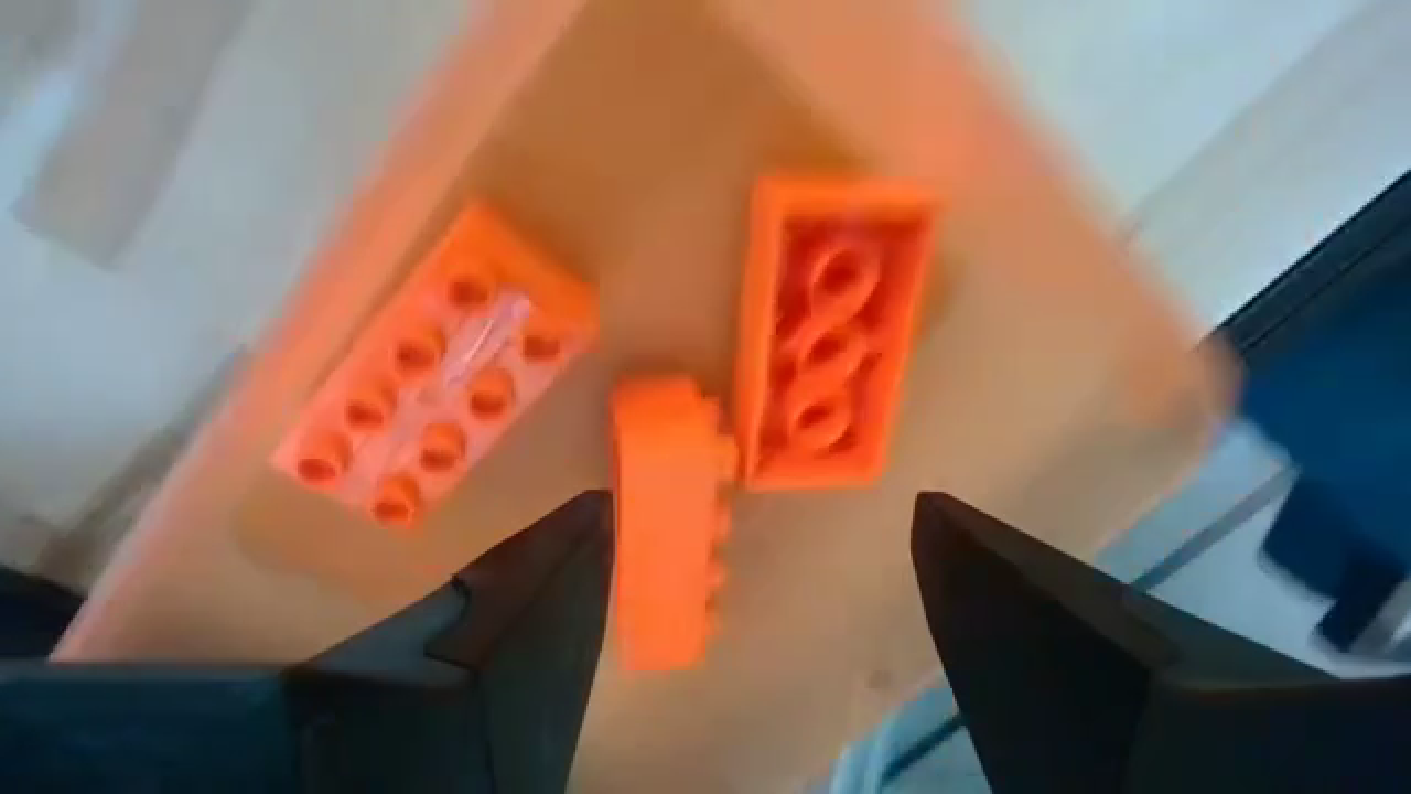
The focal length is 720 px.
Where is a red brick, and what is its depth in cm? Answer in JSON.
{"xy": [669, 550], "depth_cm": 15.4}
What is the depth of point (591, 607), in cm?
9.2
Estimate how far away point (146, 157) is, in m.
0.129
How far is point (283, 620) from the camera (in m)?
0.190
